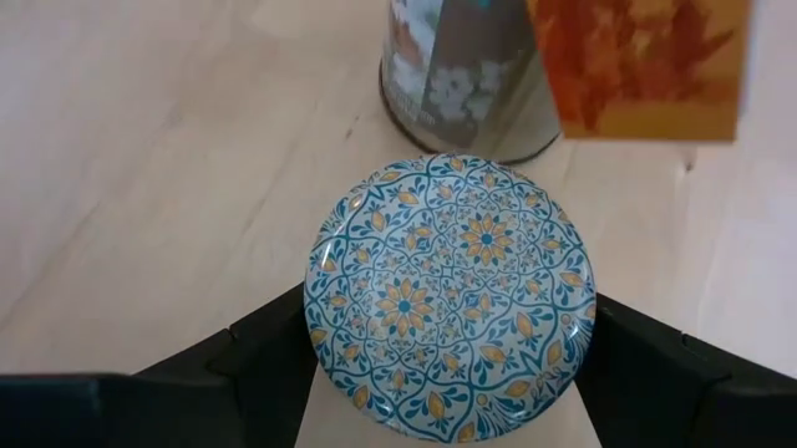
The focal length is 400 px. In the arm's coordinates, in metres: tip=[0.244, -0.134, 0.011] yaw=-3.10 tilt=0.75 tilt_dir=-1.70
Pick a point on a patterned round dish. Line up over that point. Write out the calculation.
Patterned round dish: pixel (451, 295)
Going straight down, the gripper lands at: (439, 298)
Gap right in the image ≈ -0.004 m
Gap up in the image ≈ -0.006 m
Image right, in the arm's axes = (cos(yaw), sin(yaw)) = (cos(-3.10), sin(-3.10)) = (-0.999, -0.042)
Image up, in the arm's axes = (-sin(yaw), cos(yaw)) = (0.042, -0.999)
Move = gap right × image right + gap up × image up = -0.004 × (-0.999, -0.042) + (-0.006) × (0.042, -0.999) = (0.004, 0.006) m
New position = tip + move = (0.244, -0.134) + (0.004, 0.006) = (0.248, -0.128) m
Distance to move = √(0.004² + 0.006²) = 0.007 m
Lined up already (within 0.02 m)? 0.007 < 0.02, so yes
